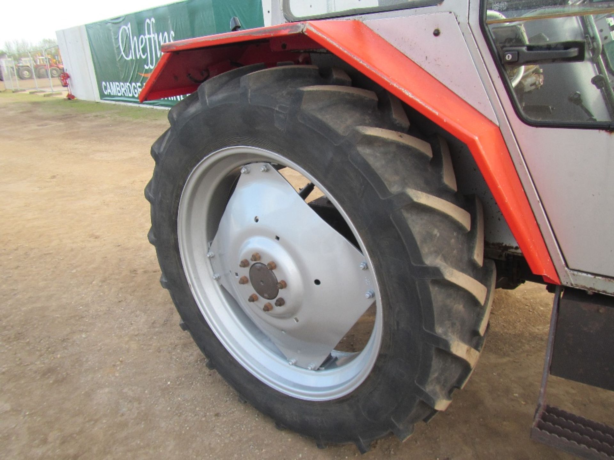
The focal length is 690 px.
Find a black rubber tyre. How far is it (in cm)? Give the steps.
Pixel: (381, 216)
Edges: (237, 69), (449, 400)
Size in the image = sqrt((449 - 237)^2 + (400 - 69)^2) = 393 px
Actual size: about 125.6 cm
Depth = focal length * actual size / size in the image = 690 * 125.6 / 393 = 220.5 cm
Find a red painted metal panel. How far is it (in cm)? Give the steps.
Pixel: (389, 78)
Edges: (168, 45), (554, 268)
Size in the image = sqrt((554 - 168)^2 + (268 - 45)^2) = 446 px
Actual size: about 136.1 cm
Depth = focal length * actual size / size in the image = 690 * 136.1 / 446 = 210.6 cm
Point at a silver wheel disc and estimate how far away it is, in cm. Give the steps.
Pixel: (275, 275)
Edges: (207, 157), (345, 393)
Size in the image = sqrt((345 - 207)^2 + (393 - 157)^2) = 273 px
Actual size: about 105.2 cm
Depth = focal length * actual size / size in the image = 690 * 105.2 / 273 = 265.9 cm
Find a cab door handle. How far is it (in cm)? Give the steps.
Pixel: (543, 53)
Edges: (499, 56), (584, 50)
Size in the image = sqrt((584 - 499)^2 + (56 - 50)^2) = 85 px
Actual size: about 24.8 cm
Depth = focal length * actual size / size in the image = 690 * 24.8 / 85 = 201.3 cm
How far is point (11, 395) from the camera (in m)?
3.042
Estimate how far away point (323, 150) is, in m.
2.176
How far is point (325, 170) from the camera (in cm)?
219.4
